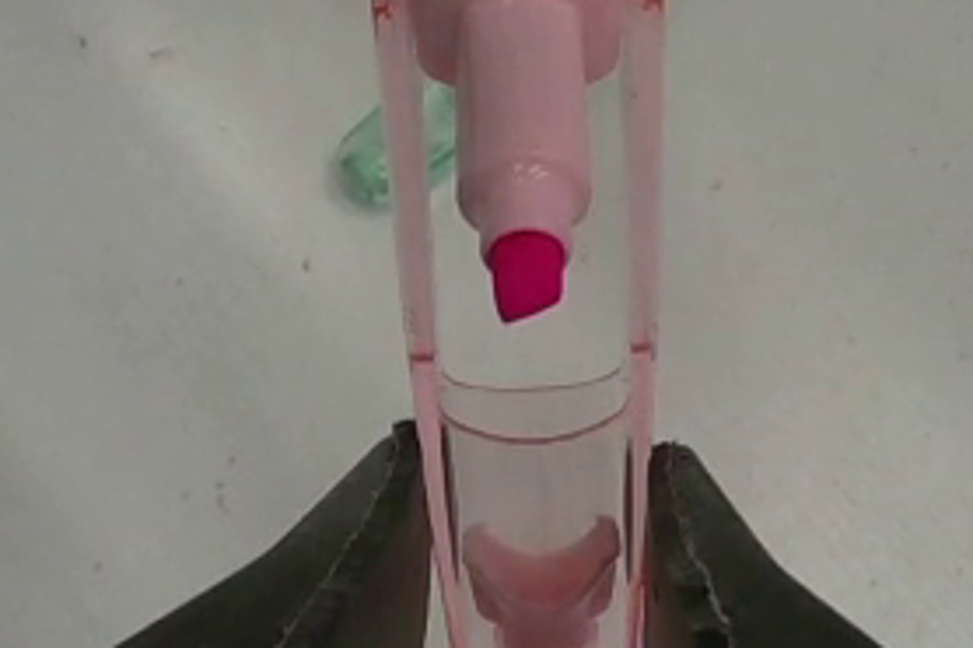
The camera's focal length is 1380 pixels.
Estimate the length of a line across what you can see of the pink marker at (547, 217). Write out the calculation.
Real size ~ 2.4 cm
Endpoints: (397, 217), (656, 217)
Size in the image = 656 - 397 = 259 px
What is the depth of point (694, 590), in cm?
10.2
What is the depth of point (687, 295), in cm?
32.4
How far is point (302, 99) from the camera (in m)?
0.333
